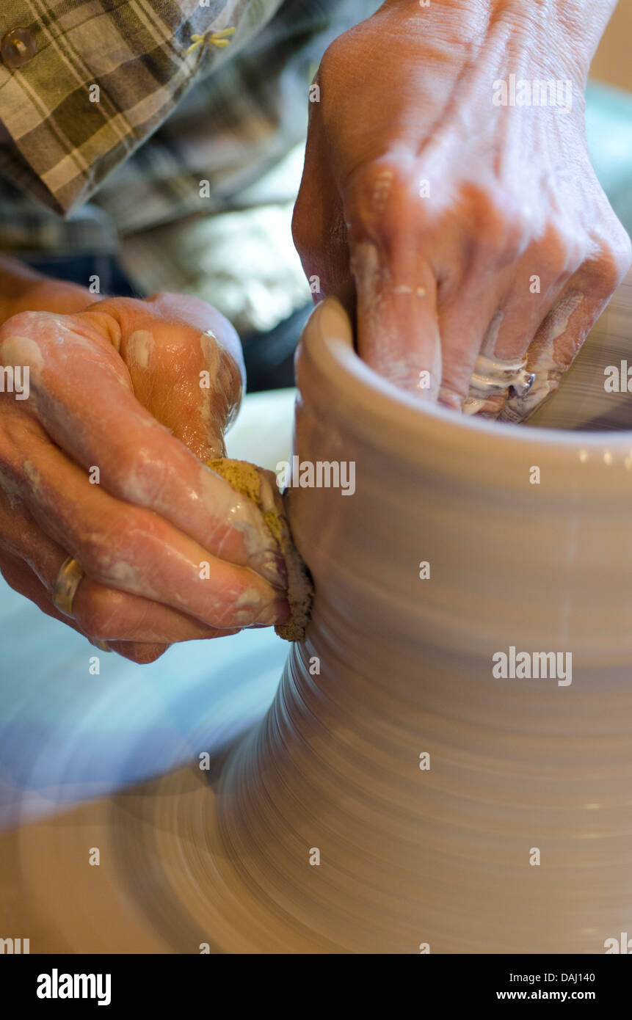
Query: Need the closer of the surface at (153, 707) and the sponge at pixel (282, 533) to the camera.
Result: the sponge at pixel (282, 533)
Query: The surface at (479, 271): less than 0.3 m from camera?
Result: no
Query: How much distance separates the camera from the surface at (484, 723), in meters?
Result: roughly 0.485 m
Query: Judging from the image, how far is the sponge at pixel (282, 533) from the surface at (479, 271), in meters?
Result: roughly 0.109 m
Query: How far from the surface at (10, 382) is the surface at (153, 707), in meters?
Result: roughly 0.151 m
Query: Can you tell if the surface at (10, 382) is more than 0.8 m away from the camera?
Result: no
